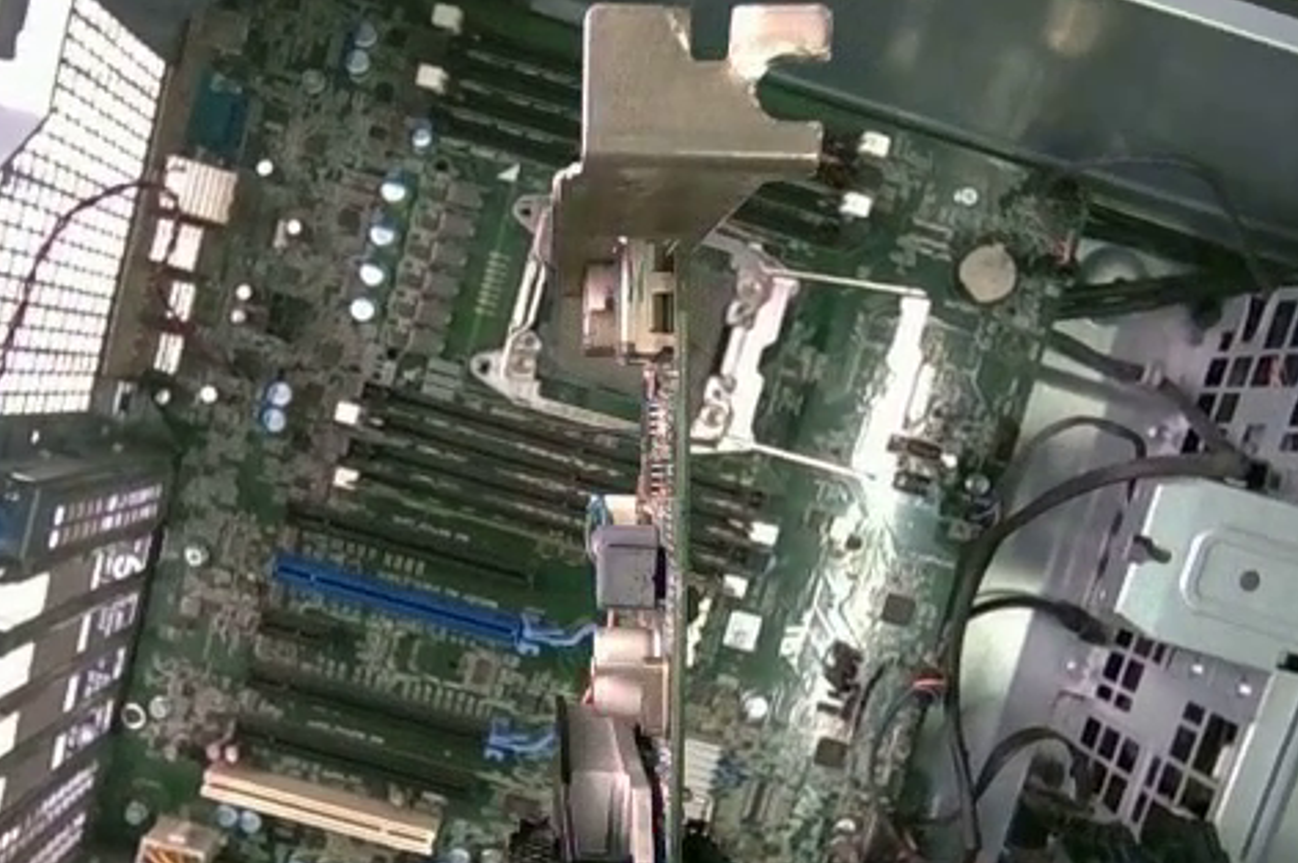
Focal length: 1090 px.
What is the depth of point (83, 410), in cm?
34.0
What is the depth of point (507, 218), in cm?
37.3
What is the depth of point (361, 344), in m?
0.378
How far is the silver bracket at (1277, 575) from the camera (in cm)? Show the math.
Actual size ≈ 4.7 cm
Edge pixels: (1251, 665), (1297, 507)
Size in the image = √((1297 - 1251)² + (665 - 507)²) = 165 px
Depth = focal length · actual size / size in the image = 1090 · 4.7 / 165 = 31.0 cm
